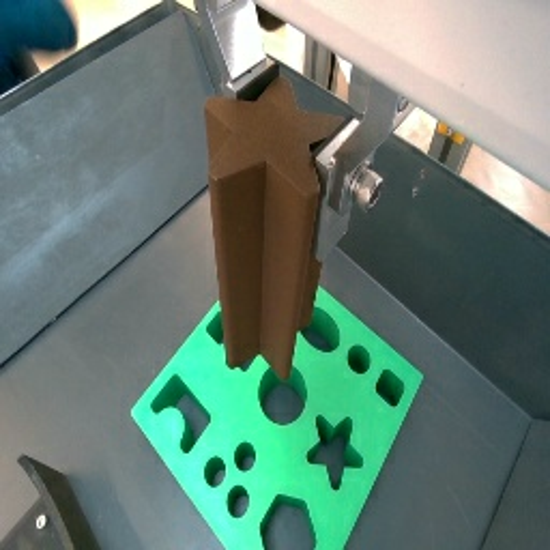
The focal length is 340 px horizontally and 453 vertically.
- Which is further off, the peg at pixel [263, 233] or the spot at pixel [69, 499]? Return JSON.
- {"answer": "spot at pixel [69, 499]"}
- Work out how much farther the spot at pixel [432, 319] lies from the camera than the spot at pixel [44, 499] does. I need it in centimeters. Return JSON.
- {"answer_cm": 11.9}
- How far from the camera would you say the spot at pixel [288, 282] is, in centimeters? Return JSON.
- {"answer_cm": 13.2}
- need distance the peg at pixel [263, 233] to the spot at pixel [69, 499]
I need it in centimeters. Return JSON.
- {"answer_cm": 36.0}
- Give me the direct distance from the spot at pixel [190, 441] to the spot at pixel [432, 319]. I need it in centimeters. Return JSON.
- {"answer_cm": 32.3}
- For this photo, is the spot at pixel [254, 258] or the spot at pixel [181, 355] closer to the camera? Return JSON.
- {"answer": "spot at pixel [254, 258]"}
